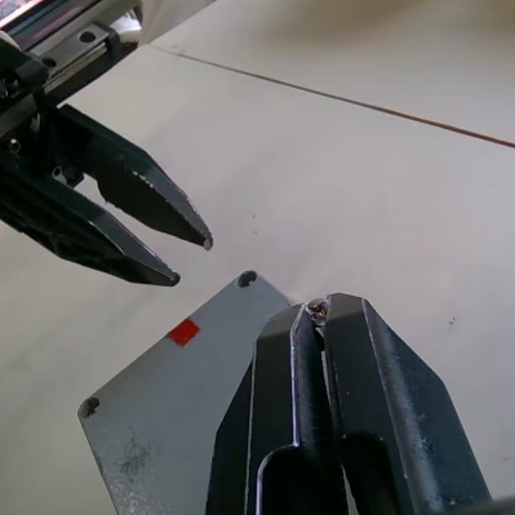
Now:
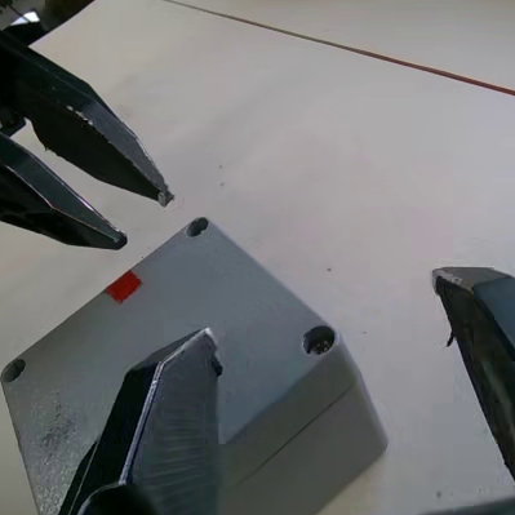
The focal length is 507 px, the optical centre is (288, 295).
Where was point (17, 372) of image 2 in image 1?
[91, 408]
